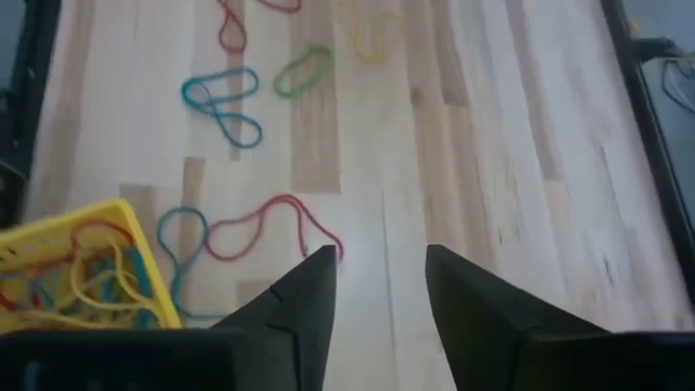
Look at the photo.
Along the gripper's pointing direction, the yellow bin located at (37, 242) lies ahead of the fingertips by 8cm.
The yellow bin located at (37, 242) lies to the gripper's left.
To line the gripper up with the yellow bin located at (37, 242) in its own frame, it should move 19cm left and 4cm down.
